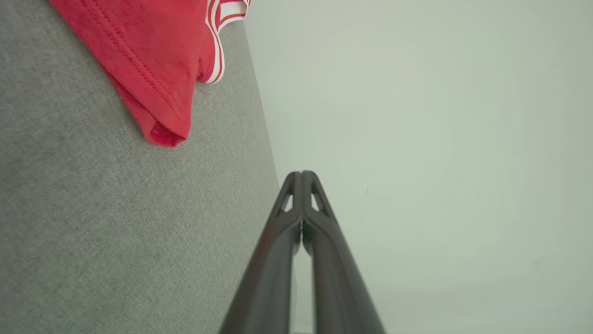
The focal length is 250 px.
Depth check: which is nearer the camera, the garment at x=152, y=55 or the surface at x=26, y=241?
The surface at x=26, y=241.

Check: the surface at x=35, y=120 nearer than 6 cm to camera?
No.

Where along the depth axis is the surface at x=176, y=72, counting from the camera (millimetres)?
154 mm.

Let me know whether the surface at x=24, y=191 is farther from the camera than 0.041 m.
Yes.

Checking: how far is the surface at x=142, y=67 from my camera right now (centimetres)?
13.8 cm.

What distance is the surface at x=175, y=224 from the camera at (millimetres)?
201 mm.

